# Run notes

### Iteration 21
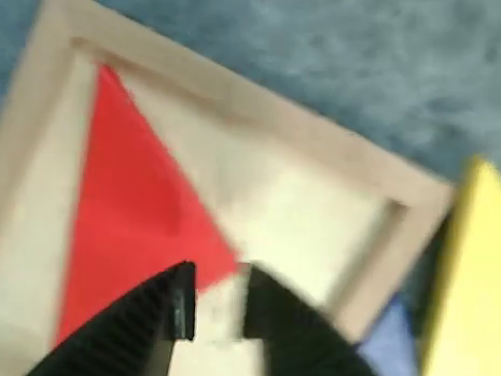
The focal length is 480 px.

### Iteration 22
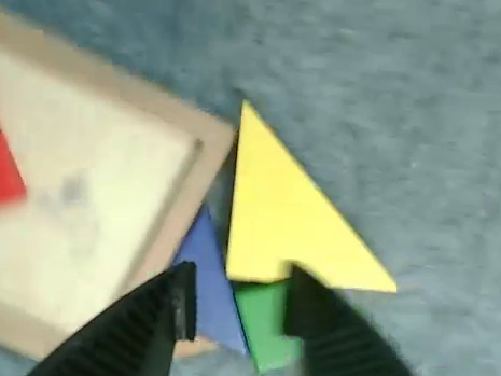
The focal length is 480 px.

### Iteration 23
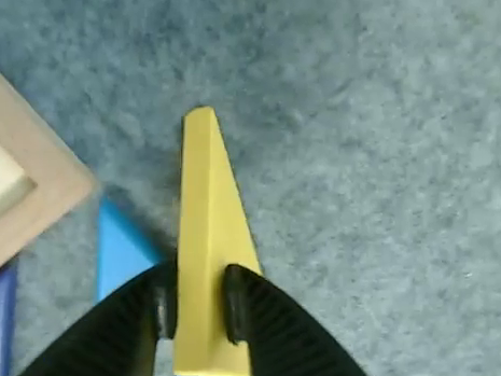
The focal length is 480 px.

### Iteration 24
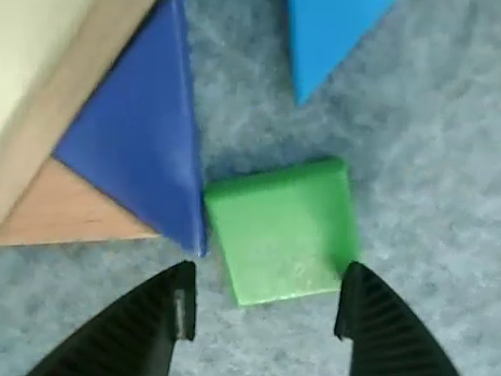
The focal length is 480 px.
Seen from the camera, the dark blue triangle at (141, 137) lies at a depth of 4.4 inches.
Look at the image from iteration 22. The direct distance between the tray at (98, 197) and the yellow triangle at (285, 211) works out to 3.0 inches.
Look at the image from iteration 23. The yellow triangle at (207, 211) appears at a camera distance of 4.8 inches.
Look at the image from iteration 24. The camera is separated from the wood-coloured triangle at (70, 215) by 4.8 inches.
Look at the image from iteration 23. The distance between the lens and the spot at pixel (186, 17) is 5.0 inches.
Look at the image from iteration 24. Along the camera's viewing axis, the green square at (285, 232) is 4.8 inches out.
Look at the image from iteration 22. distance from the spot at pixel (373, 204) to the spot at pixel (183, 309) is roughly 4.5 inches
